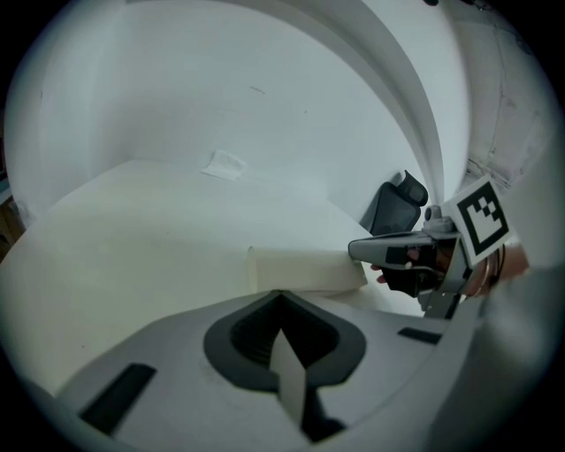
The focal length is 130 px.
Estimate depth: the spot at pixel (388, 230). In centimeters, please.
It's roughly 86.4cm from the lens.
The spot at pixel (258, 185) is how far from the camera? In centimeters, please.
The spot at pixel (258, 185) sits about 41.5cm away.
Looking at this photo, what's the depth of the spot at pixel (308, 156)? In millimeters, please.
Around 482mm.
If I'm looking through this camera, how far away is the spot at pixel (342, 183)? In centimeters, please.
It's about 62.5cm away.
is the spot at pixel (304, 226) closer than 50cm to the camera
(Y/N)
Y.
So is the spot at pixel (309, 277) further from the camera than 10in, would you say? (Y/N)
N.
